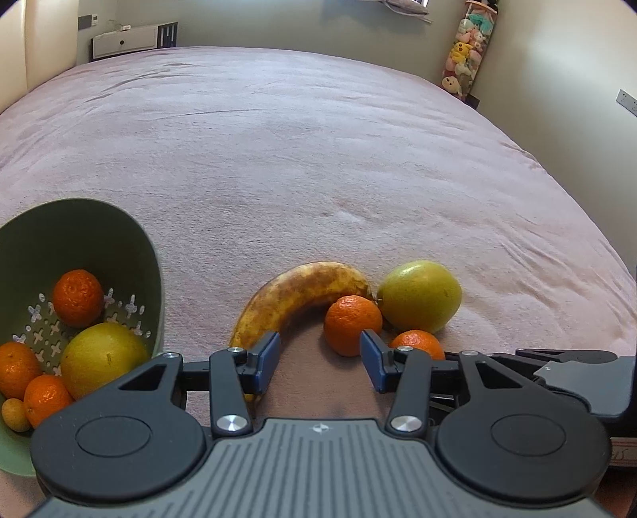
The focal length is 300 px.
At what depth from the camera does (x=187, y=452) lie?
1.83 inches

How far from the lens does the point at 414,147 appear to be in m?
0.50

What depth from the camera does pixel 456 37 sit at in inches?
61.15

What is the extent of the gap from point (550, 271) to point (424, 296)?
28.4cm

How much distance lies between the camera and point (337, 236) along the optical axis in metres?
0.30

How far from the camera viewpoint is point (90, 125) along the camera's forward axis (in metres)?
0.39

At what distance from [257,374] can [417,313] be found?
143mm

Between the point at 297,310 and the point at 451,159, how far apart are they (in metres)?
0.47

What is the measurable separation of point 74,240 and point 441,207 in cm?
40.9

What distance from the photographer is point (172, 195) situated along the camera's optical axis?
295mm

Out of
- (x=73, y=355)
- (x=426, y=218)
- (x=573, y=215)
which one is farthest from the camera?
(x=573, y=215)

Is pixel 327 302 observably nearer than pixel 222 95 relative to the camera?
Yes

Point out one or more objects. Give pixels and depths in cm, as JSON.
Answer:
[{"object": "tilted green colander bowl", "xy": [87, 222], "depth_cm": 16.8}]

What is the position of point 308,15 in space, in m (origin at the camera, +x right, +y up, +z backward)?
(-0.079, 1.662, -1.443)

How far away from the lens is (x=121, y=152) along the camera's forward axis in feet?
1.12

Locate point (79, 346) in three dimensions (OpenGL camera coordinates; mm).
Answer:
(-138, -46, -125)

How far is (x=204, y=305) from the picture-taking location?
0.22m

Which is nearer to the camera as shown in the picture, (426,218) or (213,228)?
(213,228)
